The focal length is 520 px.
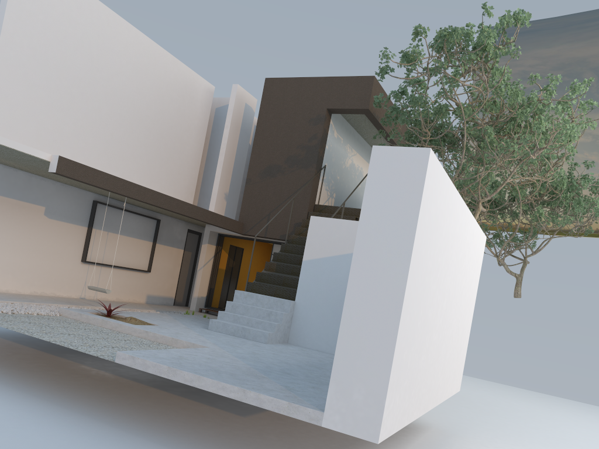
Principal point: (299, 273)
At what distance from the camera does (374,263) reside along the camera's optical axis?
164 inches

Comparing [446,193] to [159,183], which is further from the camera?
[159,183]

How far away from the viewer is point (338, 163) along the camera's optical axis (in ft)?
41.1

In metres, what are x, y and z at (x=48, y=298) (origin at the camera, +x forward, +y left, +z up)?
(9.56, 4.65, -0.47)

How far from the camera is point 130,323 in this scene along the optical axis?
7.79 m

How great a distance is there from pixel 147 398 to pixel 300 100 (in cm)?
786

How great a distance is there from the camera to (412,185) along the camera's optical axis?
13.5 feet

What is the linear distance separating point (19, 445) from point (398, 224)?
3634mm

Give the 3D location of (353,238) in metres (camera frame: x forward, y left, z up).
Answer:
(8.59, -0.90, 0.58)

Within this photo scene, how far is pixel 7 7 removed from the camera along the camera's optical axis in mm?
8479

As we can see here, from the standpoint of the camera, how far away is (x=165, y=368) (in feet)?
16.3

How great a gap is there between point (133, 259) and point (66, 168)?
4347mm

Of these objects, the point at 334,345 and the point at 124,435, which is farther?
the point at 334,345

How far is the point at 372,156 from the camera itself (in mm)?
4285

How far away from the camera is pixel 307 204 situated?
1142cm

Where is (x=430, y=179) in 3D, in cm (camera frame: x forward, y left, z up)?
(423, -108, 77)

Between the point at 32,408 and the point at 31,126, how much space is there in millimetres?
5896

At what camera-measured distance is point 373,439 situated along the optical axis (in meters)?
4.03

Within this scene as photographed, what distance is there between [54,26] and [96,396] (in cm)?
692

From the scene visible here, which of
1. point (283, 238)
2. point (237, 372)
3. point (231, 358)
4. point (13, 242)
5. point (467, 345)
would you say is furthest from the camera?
point (283, 238)

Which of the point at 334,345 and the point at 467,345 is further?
the point at 334,345

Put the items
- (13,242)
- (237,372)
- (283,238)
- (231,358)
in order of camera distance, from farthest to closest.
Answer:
(283,238), (13,242), (231,358), (237,372)

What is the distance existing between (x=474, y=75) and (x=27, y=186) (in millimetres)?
7993
